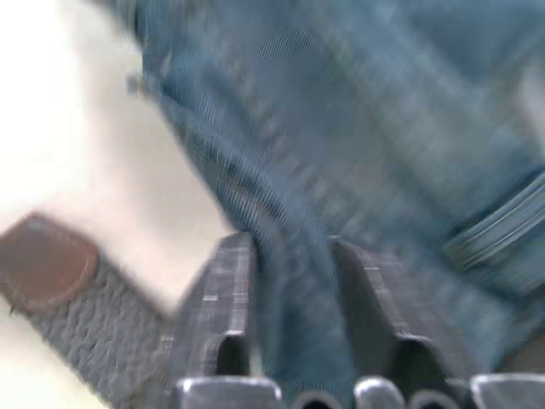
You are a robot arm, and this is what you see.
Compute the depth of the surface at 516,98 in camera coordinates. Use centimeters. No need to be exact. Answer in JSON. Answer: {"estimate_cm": 15}
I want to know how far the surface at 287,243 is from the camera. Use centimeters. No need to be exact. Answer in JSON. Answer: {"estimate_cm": 9}
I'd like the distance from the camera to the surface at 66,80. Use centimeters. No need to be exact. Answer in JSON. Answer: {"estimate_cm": 15}
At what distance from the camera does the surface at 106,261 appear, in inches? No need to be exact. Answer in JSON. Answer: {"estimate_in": 5}
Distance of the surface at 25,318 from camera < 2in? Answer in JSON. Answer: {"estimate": false}
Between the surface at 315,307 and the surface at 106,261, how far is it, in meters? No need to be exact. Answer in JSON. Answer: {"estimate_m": 0.08}
